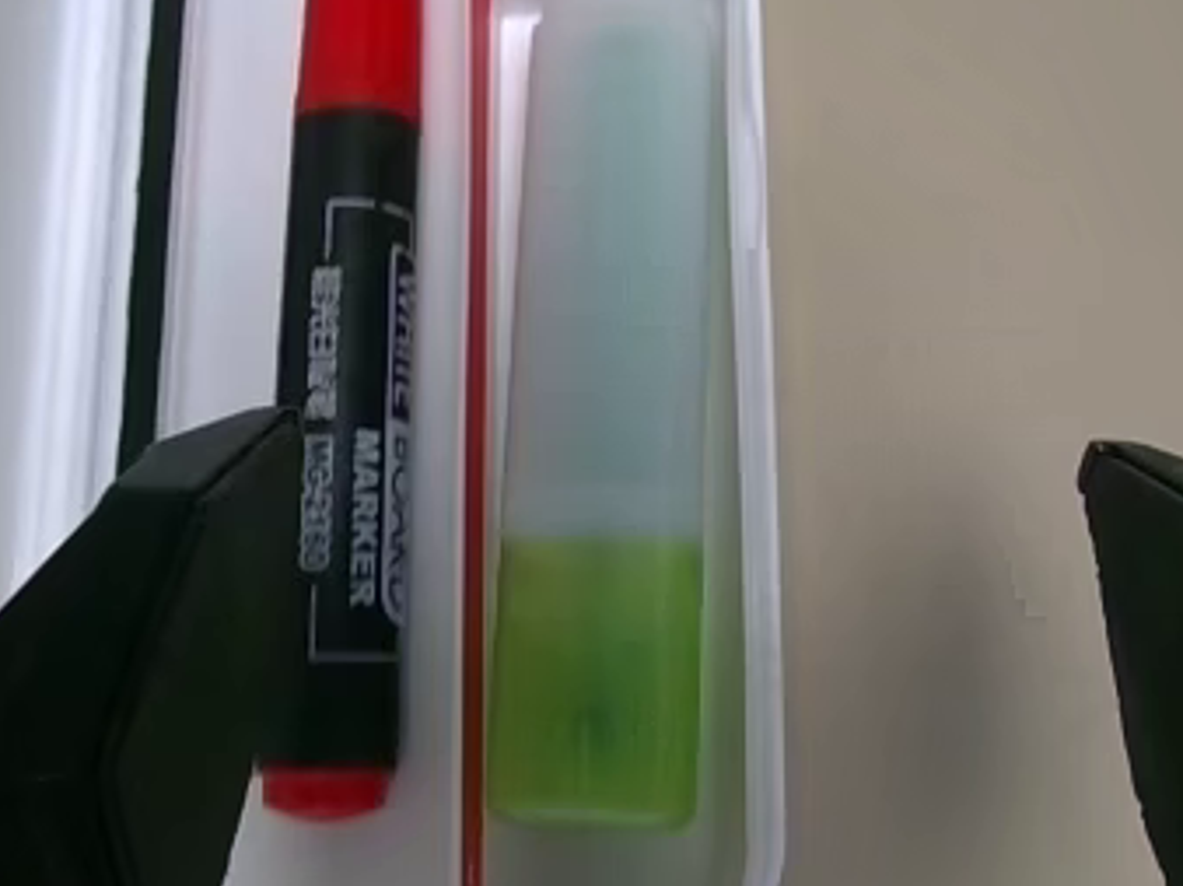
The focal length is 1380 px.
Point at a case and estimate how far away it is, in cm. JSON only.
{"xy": [768, 625], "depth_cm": 17.4}
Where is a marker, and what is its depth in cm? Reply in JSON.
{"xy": [351, 383], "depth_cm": 17.7}
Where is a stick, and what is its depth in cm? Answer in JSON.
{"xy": [607, 383], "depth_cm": 18.0}
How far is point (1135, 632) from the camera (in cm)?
10.9
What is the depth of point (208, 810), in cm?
9.8
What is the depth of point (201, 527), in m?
0.098
